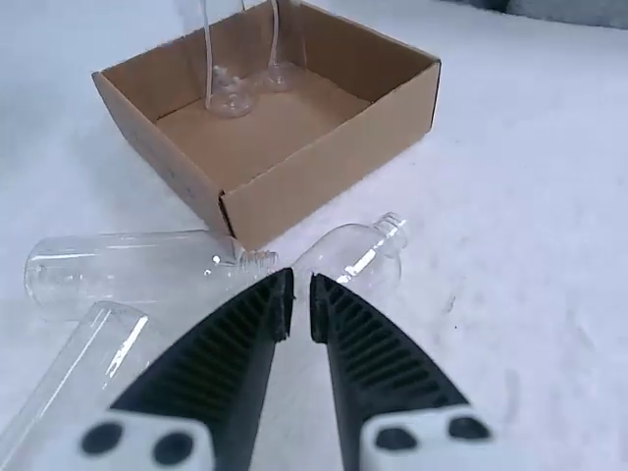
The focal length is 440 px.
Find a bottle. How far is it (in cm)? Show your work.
Location: (138, 270)
Opposite edges: (24, 279), (269, 270)
Size in the image = √((269 - 24)² + (279 - 270)²) = 245 px
True size ≈ 13.1 cm
Distance from the camera = focal length × true size / size in the image = 440 × 13.1 / 245 = 23.5 cm
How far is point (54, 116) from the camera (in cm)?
35.3
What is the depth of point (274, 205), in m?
0.226
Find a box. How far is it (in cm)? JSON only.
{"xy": [363, 82], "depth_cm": 31.3}
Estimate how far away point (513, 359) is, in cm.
19.5
